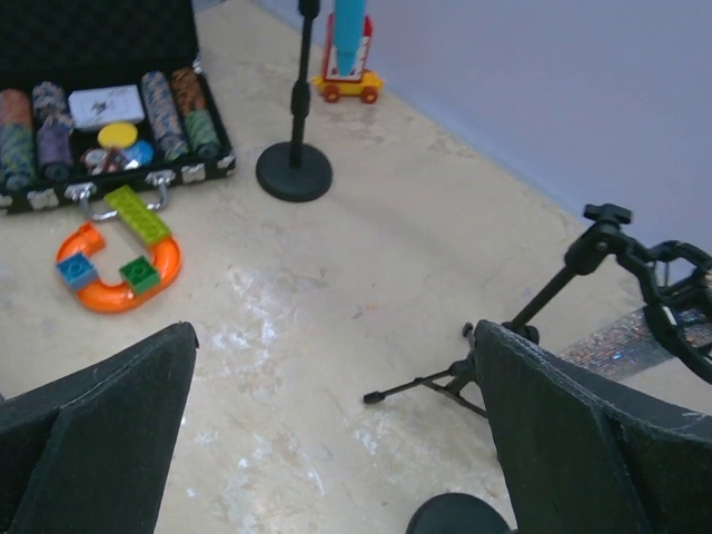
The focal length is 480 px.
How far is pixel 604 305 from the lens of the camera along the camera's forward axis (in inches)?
25.83

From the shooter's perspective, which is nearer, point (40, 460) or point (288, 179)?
point (40, 460)

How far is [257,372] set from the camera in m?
0.52

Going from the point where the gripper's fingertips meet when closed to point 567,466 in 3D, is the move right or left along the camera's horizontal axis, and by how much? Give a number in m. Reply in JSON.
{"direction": "right", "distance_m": 0.047}

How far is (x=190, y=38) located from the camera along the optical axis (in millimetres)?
722

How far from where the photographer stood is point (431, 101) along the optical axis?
2.717ft

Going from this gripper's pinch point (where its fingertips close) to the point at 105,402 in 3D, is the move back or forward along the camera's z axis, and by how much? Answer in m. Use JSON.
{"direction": "back", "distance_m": 0.060}

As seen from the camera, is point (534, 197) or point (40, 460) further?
point (534, 197)

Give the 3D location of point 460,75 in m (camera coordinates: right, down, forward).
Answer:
(0.164, -0.304, 0.774)

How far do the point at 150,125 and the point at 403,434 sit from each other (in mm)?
537

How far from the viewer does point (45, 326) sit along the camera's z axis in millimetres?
509

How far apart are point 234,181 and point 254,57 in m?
0.30

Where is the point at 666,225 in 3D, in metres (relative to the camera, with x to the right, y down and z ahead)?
(0.436, -0.058, 0.691)

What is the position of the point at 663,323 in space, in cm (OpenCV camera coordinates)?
(18.7, 3.4, 29.8)

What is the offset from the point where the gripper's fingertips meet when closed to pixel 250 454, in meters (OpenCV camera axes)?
(-0.097, 0.159, 0.326)

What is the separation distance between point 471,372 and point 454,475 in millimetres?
119

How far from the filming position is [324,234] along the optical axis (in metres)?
0.64

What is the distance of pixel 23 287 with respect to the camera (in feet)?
1.73

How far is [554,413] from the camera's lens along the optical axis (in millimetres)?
96

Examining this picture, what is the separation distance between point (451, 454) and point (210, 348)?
0.28 metres

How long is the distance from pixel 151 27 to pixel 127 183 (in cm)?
26.0

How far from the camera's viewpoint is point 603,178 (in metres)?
0.71

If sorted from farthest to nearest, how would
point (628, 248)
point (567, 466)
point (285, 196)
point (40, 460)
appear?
point (285, 196), point (628, 248), point (567, 466), point (40, 460)

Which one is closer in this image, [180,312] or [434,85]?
[180,312]

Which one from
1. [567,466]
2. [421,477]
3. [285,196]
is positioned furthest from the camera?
[285,196]

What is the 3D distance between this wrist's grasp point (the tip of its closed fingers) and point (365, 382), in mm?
403

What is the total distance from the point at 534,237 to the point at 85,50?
27.55 inches
